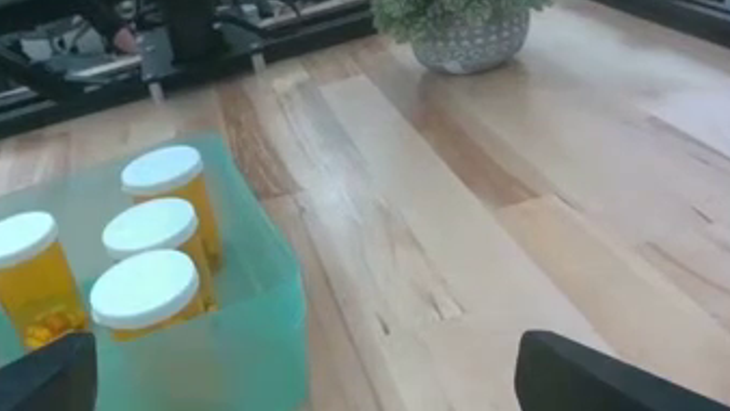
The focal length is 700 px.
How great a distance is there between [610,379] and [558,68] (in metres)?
0.510

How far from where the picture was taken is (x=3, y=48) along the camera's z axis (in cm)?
66.6

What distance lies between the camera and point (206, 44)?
0.696m

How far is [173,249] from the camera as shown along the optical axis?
29.8 cm

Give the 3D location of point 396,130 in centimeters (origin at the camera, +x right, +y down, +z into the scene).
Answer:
(2.0, -5.4, 52.2)

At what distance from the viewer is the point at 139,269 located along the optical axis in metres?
0.273

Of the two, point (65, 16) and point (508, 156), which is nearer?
point (508, 156)

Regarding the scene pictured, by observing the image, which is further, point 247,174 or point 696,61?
point 696,61

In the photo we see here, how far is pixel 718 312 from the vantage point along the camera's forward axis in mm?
313

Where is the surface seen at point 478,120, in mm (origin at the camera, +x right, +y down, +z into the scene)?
(77, -59, 516)

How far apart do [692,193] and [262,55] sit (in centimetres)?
44.0

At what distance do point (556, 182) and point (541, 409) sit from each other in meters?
0.335

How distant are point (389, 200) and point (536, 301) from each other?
0.129m

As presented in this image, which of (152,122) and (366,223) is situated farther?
(152,122)

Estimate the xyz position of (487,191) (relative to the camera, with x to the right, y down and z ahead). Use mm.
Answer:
(69, -8, 428)

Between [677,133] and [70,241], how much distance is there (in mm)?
364

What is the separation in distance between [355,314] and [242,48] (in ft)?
1.408

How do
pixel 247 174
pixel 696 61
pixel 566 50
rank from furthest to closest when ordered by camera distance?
pixel 566 50, pixel 696 61, pixel 247 174

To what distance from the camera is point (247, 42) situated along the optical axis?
711 millimetres

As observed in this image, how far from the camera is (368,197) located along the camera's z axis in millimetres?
445

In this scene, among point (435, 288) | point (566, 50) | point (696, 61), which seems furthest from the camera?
point (566, 50)

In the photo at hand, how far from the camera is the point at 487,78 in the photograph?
1.891ft

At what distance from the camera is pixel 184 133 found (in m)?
0.597
